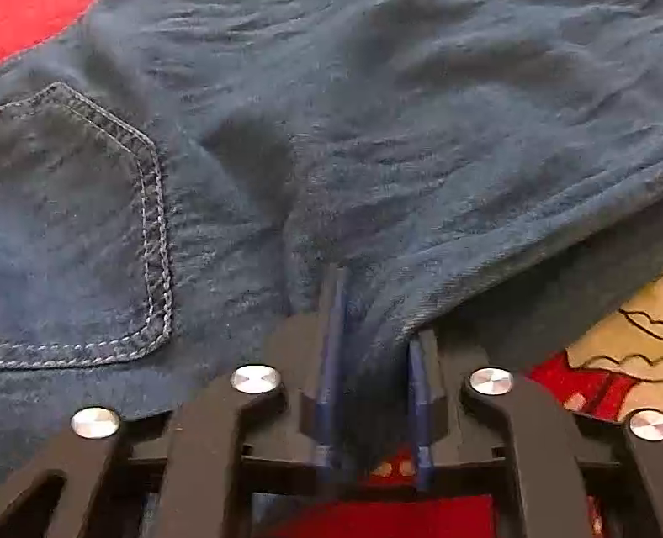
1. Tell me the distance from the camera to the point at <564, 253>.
12.7 cm
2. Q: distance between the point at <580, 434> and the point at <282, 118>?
11.7 cm
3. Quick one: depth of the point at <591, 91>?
15.6 cm
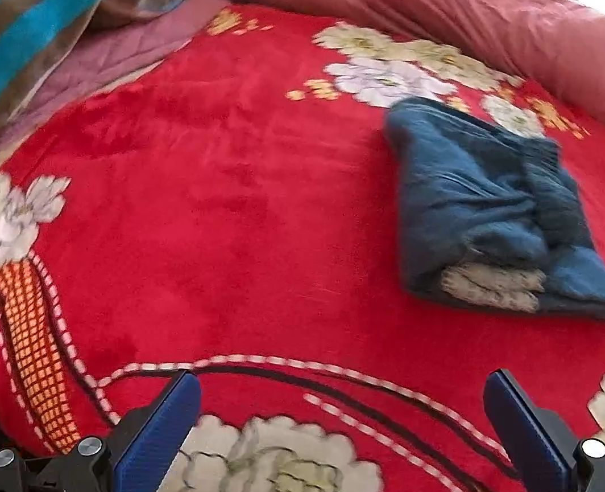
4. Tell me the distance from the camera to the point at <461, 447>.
13.0 cm
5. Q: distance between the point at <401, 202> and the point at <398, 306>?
5.8 cm
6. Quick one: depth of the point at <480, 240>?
15.6 cm
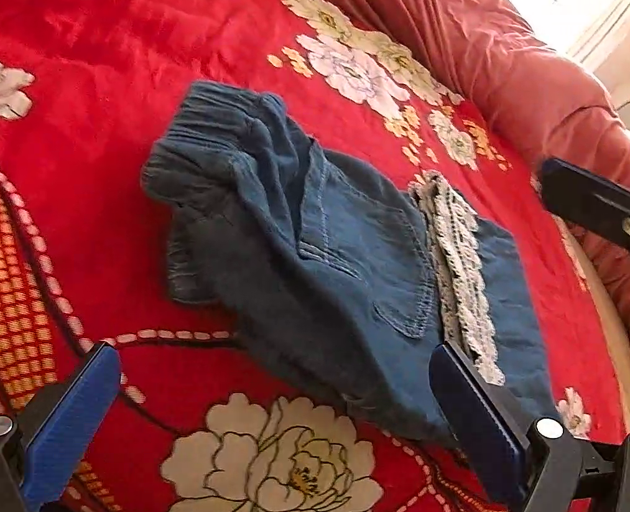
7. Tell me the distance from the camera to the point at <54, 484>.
5.8 cm
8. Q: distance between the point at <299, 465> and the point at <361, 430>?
3.8 cm
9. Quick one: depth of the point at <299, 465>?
14.8 cm
